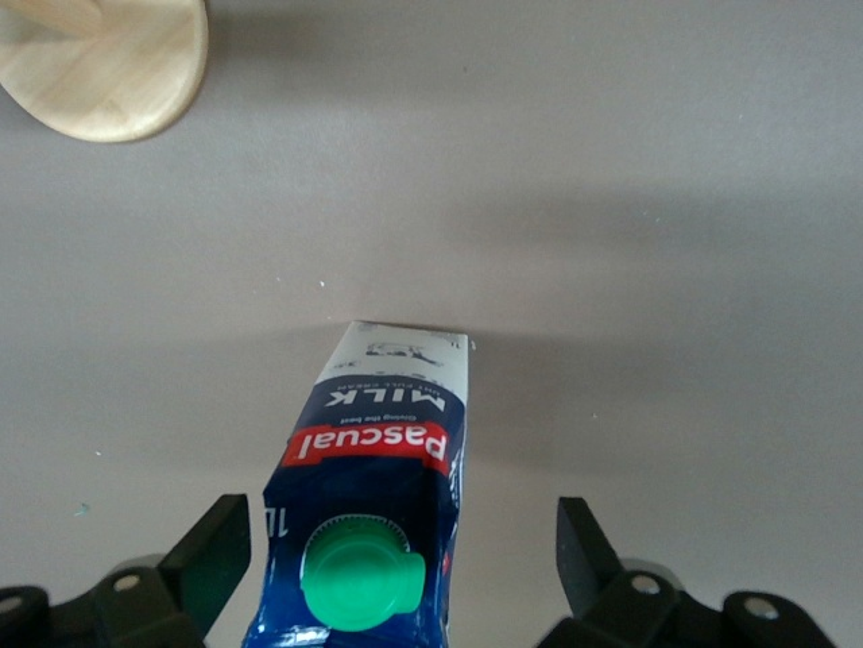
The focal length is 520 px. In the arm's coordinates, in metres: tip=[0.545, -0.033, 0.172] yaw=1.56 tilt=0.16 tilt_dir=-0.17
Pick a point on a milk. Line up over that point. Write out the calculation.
Milk: at (379, 461)
Where the gripper would land: (402, 527)
Error right in the image ≈ -0.007 m
Error up in the image ≈ 0.020 m
Image right, in the arm's axes = (cos(yaw), sin(yaw)) = (cos(1.56), sin(1.56)) = (0.011, 1.000)
Image up, in the arm's axes = (-sin(yaw), cos(yaw)) = (-1.000, 0.011)
Move = error right · image right + error up · image up = -0.007 · (0.011, 1.000) + 0.020 · (-1.000, 0.011) = (-0.020, -0.007) m
New position = tip + move = (0.545, -0.033) + (-0.020, -0.007) = (0.525, -0.040) m
Distance to move = √((-0.020)² + (-0.007)²) = 0.021 m
Lined up before moving (within 0.02 m)? 0.021 ≥ 0.02, so no
